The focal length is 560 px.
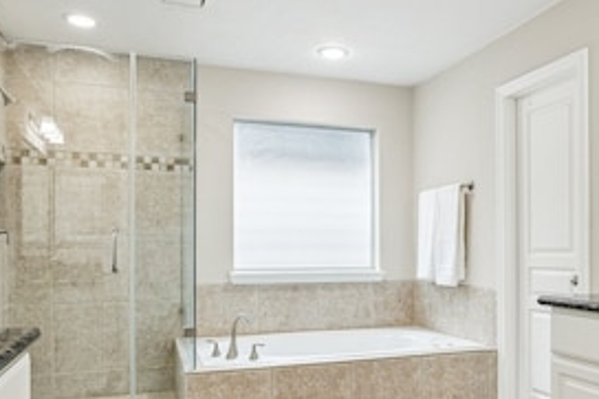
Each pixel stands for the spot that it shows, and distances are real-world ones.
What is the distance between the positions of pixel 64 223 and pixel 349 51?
78.5 inches

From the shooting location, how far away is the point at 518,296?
321 cm

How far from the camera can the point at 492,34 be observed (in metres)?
3.36

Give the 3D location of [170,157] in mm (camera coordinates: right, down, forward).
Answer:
(-715, -217, 3308)

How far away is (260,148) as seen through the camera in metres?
4.08

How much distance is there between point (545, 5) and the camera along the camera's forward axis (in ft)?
9.74

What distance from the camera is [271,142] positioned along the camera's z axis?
13.5ft

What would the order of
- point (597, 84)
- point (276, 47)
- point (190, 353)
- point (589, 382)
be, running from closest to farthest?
point (589, 382) < point (597, 84) < point (190, 353) < point (276, 47)

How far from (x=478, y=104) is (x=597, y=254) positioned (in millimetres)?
1366

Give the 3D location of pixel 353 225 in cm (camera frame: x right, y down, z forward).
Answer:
(42, 22, 421)

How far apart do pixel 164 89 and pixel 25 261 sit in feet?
4.03

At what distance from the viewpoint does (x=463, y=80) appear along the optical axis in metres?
3.76

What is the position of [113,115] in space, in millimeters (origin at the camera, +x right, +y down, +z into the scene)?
(-1010, -440, 3269)

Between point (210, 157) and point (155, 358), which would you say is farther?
point (210, 157)

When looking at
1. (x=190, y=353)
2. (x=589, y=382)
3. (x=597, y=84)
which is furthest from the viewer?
(x=190, y=353)

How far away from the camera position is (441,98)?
4010 millimetres

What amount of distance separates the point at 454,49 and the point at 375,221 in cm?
133

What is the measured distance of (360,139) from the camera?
4323mm

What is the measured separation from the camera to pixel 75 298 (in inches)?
126

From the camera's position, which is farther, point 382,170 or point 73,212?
point 382,170

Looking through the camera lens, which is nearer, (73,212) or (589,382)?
(589,382)

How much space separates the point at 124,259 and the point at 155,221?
0.87 feet

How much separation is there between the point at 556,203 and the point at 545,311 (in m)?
0.60
